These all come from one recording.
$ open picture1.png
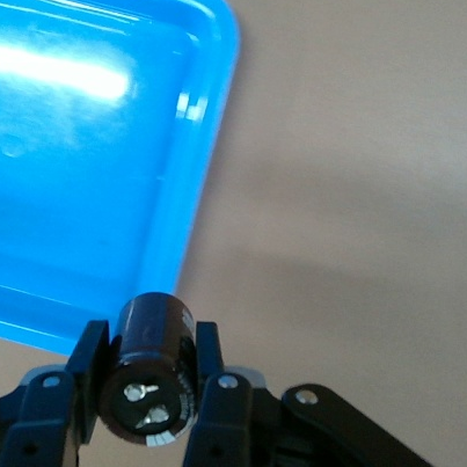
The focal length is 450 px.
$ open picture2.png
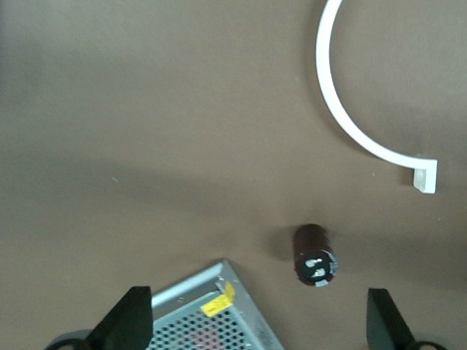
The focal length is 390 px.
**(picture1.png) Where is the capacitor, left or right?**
Left.

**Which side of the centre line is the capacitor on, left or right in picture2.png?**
Right.

